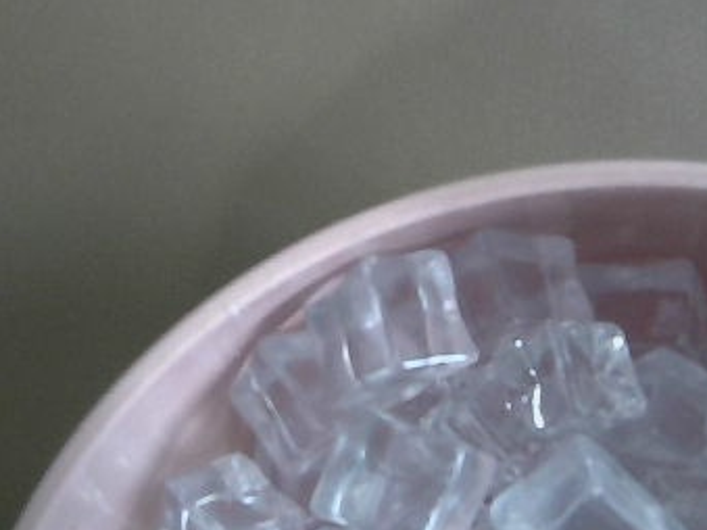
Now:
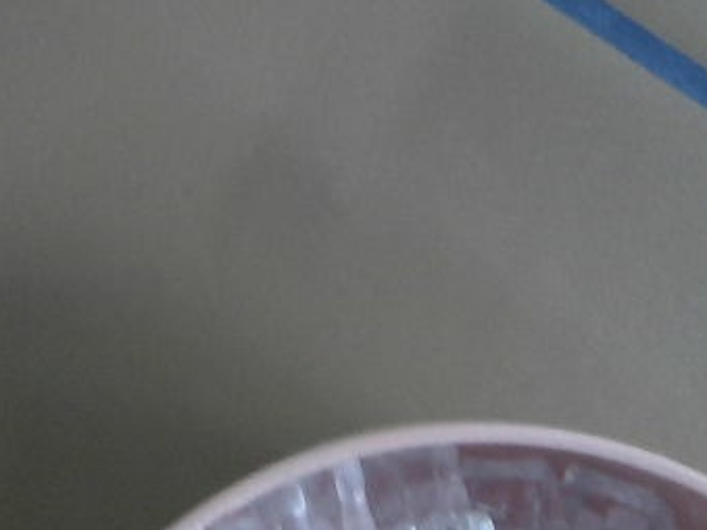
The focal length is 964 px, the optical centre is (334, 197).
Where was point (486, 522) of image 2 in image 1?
[617, 337]
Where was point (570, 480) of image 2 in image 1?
out of view
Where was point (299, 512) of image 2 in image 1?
[371, 324]
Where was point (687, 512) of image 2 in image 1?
out of view
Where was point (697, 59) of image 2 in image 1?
out of view
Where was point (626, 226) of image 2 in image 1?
out of view
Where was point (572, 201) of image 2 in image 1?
out of view
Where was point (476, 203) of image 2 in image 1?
out of view
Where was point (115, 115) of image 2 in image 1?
out of view
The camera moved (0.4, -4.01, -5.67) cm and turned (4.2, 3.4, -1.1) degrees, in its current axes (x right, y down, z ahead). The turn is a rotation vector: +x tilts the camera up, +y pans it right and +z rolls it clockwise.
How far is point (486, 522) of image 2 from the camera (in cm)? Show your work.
In image 1: (617, 337)
Lens distortion: small
With the camera's turn undone = (617, 337) rotated by (-4.2, -3.4, 1.1) degrees = (556, 412)
Shift in y = 412 - 522 = -110 px
Pixels from centre = 412 - 197 = 215 px
Depth = (focal length * move down - pixels from centre * move ahead) / shift = (964 * (-4.01) - 215 * (-5.67)) / (-110) = (-3865.64 - (-1219.05)) / (-110) = -2646.59 / (-110) = 24.1 cm
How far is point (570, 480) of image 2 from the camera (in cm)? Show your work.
In image 1: out of view, so can't triangulate
Estimated depth ≈ 24.6 cm
